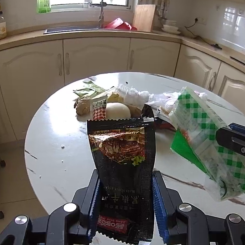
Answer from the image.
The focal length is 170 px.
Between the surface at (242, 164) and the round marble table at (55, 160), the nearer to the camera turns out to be the surface at (242, 164).
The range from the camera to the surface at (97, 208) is 9 centimeters.
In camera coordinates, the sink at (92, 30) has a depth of 95 centimeters.
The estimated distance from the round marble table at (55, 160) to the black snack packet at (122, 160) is 18 centimeters.
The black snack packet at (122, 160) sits 10 centimeters from the camera.
